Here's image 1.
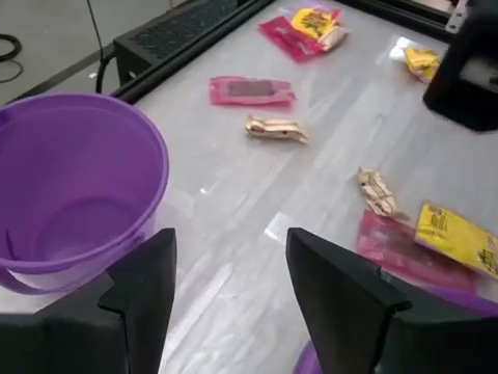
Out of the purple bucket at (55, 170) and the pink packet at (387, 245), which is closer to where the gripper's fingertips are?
purple bucket
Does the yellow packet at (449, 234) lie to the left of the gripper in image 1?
no
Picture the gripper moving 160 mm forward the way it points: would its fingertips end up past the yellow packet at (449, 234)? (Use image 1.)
no
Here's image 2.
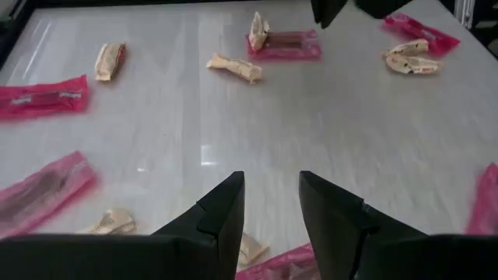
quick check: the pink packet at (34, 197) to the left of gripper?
yes
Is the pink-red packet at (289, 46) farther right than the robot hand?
yes
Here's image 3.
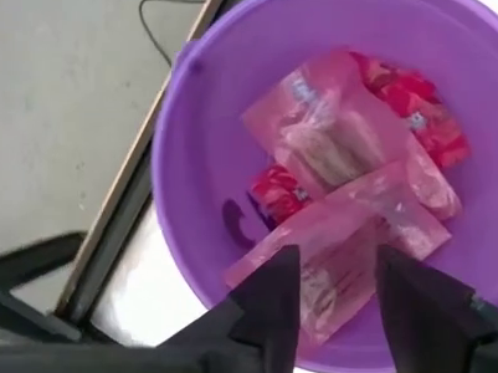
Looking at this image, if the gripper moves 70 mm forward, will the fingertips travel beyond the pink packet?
no
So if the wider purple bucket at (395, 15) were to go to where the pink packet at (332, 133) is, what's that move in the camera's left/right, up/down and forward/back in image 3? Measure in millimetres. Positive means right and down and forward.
-20, 37, 45
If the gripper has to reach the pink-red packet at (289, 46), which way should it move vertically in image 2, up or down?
up
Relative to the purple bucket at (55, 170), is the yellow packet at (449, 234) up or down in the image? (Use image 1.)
down
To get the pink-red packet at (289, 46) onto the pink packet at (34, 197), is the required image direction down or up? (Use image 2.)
down
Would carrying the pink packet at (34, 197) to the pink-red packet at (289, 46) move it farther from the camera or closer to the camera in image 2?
farther
